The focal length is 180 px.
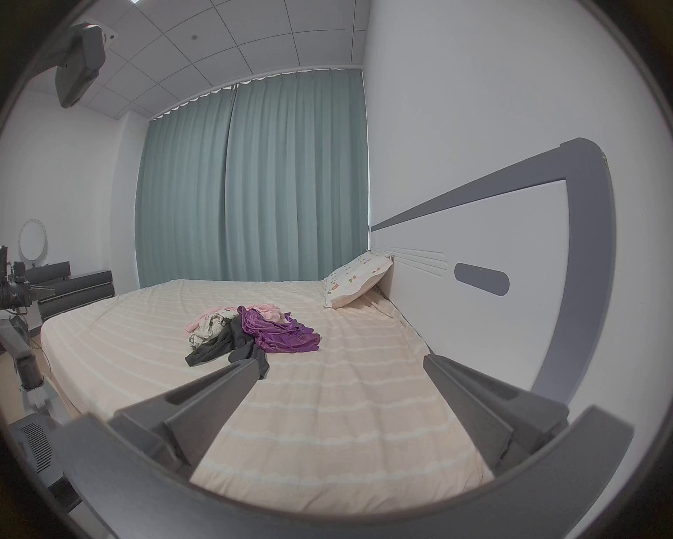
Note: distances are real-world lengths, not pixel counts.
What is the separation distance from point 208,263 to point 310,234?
4.224 feet

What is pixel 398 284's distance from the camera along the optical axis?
0.789 m

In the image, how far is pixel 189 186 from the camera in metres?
1.745

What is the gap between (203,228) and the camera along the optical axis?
182.3cm

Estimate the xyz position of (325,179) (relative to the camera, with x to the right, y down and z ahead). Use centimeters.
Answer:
(-10.3, -91.9, 174.1)

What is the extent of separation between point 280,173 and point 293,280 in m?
1.133

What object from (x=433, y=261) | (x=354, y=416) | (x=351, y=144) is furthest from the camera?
(x=351, y=144)

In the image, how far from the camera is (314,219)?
180.4 cm

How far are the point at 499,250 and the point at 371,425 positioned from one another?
384mm

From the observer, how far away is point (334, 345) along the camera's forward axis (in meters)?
0.568

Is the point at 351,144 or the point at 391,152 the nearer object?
the point at 391,152

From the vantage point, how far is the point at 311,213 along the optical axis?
179.4 cm

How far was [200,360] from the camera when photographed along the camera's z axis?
42.1 cm

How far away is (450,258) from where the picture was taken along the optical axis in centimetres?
39.2

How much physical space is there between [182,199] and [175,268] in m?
0.904

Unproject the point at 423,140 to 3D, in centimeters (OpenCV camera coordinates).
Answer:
(28.9, -42.6, 48.5)

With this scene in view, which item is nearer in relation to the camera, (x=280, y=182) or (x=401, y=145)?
(x=401, y=145)

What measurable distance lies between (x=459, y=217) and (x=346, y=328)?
1.754 ft

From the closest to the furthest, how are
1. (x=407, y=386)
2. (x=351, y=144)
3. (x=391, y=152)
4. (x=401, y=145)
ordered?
(x=407, y=386), (x=401, y=145), (x=391, y=152), (x=351, y=144)

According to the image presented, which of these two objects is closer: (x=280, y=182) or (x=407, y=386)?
(x=407, y=386)

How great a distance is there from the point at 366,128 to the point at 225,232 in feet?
6.232

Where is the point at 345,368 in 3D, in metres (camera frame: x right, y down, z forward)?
(0.027, 0.266, 0.451)

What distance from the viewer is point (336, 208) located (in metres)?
1.808
